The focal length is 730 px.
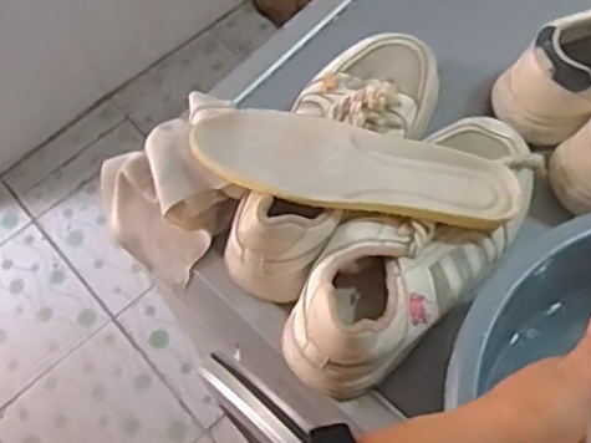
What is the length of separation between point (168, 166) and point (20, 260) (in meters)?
1.049

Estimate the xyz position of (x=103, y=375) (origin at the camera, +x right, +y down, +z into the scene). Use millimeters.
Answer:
(-368, 295, 1410)

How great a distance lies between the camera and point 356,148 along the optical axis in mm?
555

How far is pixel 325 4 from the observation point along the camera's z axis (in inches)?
27.88

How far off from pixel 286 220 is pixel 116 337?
99.7cm

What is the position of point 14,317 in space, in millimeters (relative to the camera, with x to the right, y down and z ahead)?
(-553, 190, 1443)

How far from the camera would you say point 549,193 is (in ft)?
1.997

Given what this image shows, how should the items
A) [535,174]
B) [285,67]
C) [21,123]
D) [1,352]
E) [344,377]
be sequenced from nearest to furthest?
1. [344,377]
2. [535,174]
3. [285,67]
4. [1,352]
5. [21,123]

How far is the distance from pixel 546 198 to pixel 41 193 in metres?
1.219

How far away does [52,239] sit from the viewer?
4.957 feet

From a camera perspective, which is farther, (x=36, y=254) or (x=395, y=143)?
(x=36, y=254)

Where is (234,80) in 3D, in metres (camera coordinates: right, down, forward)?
(-0.056, -0.130, 0.674)

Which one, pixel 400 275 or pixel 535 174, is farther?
pixel 535 174

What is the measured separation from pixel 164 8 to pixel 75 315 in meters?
0.730

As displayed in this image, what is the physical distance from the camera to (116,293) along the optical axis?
1495 mm

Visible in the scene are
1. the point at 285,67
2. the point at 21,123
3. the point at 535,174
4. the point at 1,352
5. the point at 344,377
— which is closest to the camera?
the point at 344,377

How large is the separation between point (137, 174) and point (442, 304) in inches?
10.75

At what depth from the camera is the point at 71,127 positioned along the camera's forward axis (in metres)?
1.611

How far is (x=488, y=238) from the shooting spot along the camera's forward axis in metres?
0.547

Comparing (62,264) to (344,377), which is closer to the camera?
(344,377)

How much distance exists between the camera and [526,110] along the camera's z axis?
609 millimetres

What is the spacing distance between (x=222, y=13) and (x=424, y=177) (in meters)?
1.346

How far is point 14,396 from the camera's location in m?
1.385
